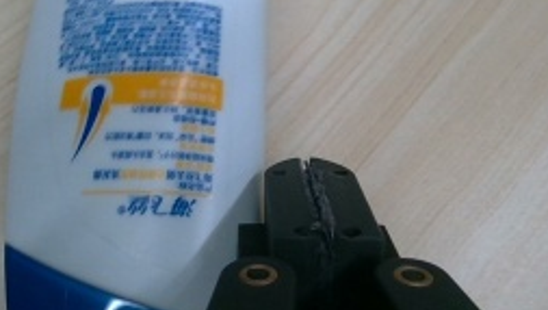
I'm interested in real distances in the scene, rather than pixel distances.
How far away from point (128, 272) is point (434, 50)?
0.115 metres

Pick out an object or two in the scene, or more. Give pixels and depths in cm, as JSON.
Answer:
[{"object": "bottle", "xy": [139, 111], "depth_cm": 10.9}]

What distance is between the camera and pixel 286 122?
5.48 inches

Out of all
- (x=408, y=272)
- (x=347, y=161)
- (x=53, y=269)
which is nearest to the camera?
(x=408, y=272)

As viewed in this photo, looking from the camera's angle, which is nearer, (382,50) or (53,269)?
(53,269)

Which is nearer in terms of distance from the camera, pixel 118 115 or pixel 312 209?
pixel 312 209

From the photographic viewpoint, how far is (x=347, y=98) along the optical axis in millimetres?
144

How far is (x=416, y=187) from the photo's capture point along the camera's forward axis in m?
0.136

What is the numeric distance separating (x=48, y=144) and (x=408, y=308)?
0.089 metres

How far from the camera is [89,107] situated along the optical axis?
11.0 cm

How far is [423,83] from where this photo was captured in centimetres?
14.9

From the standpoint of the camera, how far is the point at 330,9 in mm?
155

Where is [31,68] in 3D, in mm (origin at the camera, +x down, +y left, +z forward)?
(-22, 62, 119)

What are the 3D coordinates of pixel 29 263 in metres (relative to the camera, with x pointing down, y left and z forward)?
(0.025, 0.056, 0.105)

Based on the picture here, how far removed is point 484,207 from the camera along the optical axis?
0.448 ft

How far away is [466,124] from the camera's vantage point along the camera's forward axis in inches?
5.72

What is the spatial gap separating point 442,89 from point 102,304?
0.378 feet

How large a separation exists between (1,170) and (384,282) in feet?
0.350
